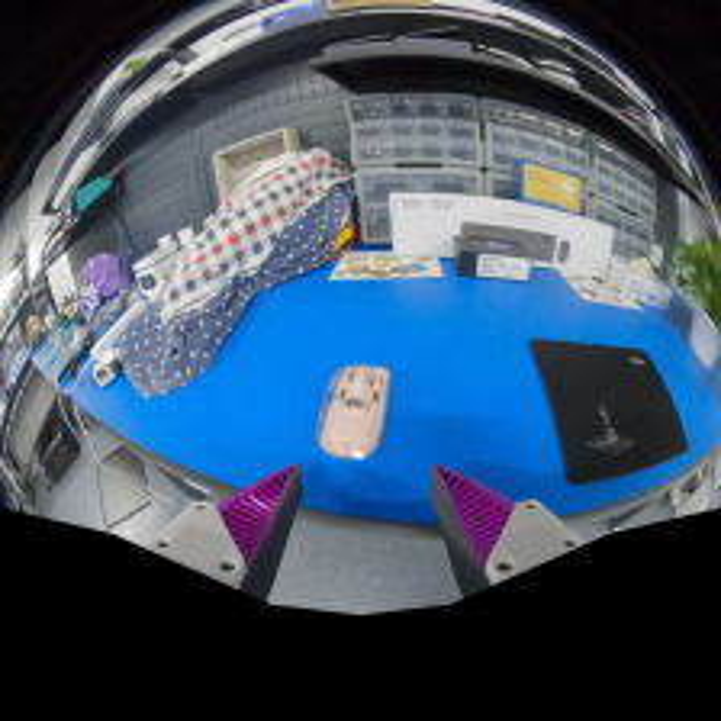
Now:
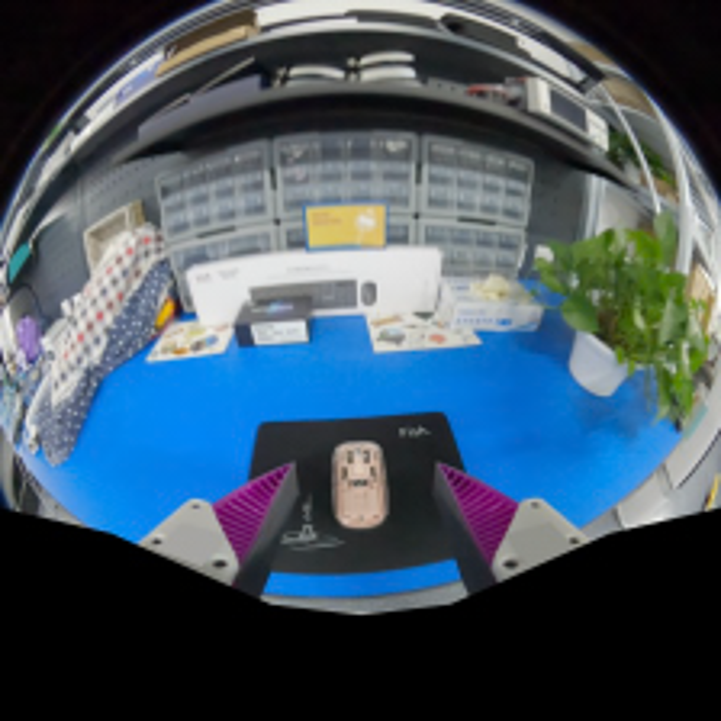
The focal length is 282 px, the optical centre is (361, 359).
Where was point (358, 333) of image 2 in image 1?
[561, 283]
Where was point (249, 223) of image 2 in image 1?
[456, 165]
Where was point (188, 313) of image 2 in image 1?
[367, 244]
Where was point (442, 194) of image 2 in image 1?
[606, 183]
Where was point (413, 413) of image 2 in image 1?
[631, 348]
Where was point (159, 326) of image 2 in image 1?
[334, 251]
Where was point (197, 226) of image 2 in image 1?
[397, 155]
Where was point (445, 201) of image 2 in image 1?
[608, 188]
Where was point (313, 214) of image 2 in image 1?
[529, 169]
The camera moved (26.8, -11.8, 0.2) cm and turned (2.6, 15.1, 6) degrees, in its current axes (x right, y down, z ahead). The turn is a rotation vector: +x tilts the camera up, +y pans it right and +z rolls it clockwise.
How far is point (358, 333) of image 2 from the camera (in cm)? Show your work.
Match in image 1: (561, 283)
Lens distortion: too large to triangulate
Estimated depth ≈ 55.2 cm
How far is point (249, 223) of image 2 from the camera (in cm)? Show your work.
Match in image 1: (456, 165)
Lens distortion: too large to triangulate
Estimated depth ≈ 51.8 cm
